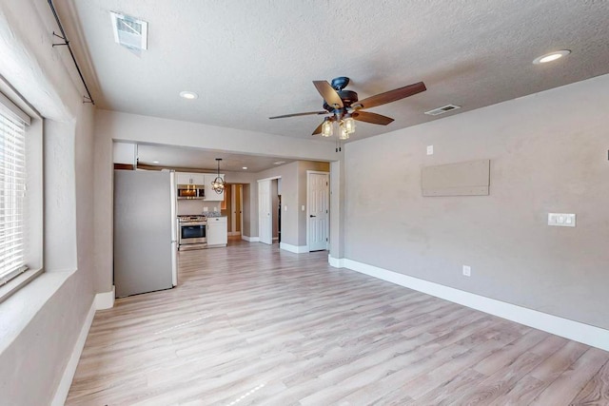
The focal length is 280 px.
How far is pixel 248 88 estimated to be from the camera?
9.39ft

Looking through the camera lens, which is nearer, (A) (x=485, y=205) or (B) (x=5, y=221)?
(B) (x=5, y=221)

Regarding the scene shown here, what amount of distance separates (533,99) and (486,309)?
2.46m

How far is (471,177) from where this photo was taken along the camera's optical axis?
3582 mm

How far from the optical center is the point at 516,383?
208 cm

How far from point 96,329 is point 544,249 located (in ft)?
15.6

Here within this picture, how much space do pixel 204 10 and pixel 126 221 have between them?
10.5 feet

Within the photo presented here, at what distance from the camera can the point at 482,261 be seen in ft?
11.4

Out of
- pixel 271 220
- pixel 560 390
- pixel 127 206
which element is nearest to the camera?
pixel 560 390

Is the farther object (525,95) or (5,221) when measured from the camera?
(525,95)

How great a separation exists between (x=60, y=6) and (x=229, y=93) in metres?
1.47

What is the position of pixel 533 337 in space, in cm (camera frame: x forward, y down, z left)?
(280, 134, -228)

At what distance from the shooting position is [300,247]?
7.37 m

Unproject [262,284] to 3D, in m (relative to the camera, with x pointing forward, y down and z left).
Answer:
(4.52, 1.32, 0.68)

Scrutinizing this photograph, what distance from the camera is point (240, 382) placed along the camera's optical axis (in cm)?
207

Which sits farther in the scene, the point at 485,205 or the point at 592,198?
the point at 485,205

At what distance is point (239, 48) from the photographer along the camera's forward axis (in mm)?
2121

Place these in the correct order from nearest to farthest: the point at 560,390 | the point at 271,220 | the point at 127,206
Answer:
the point at 560,390 → the point at 127,206 → the point at 271,220

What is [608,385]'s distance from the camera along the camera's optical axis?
207 cm

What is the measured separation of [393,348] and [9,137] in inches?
131

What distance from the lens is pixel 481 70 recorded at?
8.19 feet

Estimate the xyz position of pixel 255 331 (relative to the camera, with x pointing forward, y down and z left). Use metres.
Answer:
(2.88, 1.32, 0.50)

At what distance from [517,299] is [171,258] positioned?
14.9 feet
